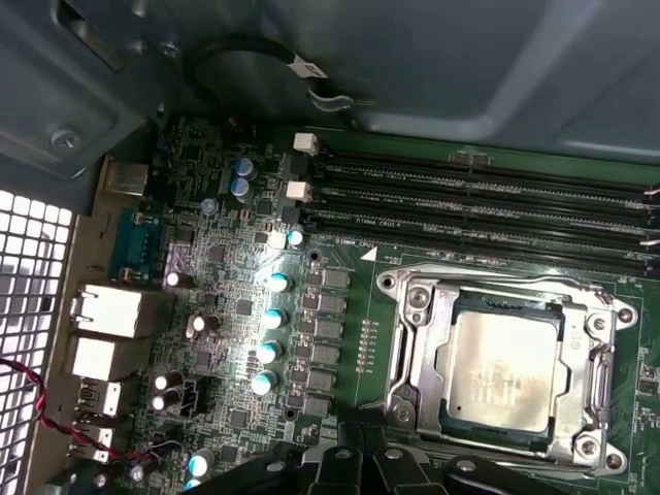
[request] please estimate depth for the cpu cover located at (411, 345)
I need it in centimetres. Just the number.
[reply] 16.2
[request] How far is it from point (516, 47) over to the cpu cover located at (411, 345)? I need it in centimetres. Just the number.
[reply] 10.8
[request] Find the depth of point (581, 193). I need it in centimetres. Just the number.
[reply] 16.5
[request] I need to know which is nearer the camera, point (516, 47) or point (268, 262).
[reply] point (516, 47)
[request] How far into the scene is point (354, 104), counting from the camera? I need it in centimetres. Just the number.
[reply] 16.3
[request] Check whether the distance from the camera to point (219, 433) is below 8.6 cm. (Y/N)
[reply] N
